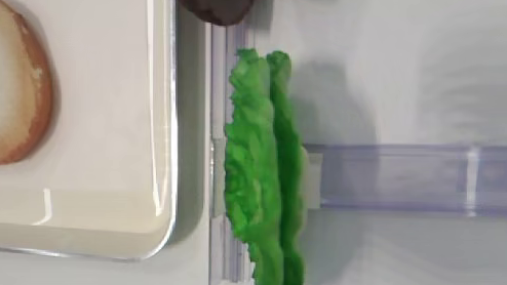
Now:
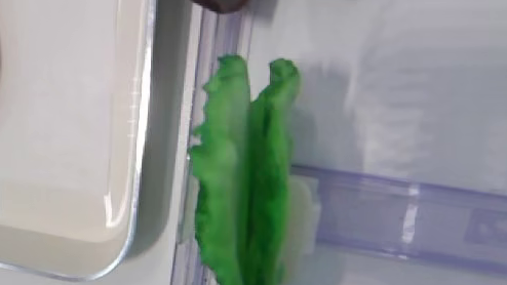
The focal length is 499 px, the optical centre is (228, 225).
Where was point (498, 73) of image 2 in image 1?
[463, 44]
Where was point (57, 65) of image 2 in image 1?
[104, 90]
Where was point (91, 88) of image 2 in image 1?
[132, 105]
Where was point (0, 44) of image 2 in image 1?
[59, 81]
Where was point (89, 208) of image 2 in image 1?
[138, 204]
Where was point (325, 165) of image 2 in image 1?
[328, 142]
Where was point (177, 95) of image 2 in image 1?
[200, 101]
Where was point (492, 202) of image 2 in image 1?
[476, 154]
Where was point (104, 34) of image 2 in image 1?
[138, 61]
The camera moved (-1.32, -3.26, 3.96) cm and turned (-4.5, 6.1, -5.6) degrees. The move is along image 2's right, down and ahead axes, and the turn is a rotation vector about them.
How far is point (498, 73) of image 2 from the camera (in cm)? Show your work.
Same point in image 1: (463, 44)
Lens distortion: small
With the camera's turn undone = (463, 44) rotated by (4.5, -6.1, 5.6) degrees = (425, 29)
Disparity in x = 425 - 498 = -73 px
Pixels from centre = 425 - 228 = 197 px
Depth = (focal length × move right - pixels from centre × move ahead) / disparity = (499 × (-1.32) - 197 × 3.96) / (-73) = (-658.68 - 780.12) / (-73) = -1438.8 / (-73) = 19.7 cm
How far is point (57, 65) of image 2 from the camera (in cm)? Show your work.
Same point in image 1: (104, 90)
Lens distortion: small
With the camera's turn undone = (104, 90) rotated by (4.5, -6.1, 5.6) degrees = (59, 27)
Disparity in y = 27 - 65 = -38 px
Pixels from centre = 27 - 225 = -198 px
Depth = (focal length × move down - pixels from centre × move ahead) / disparity = (499 × (-3.26) - (-198) × 3.96) / (-38) = (-1626.74 - (-784.08)) / (-38) = -842.66 / (-38) = 22.2 cm
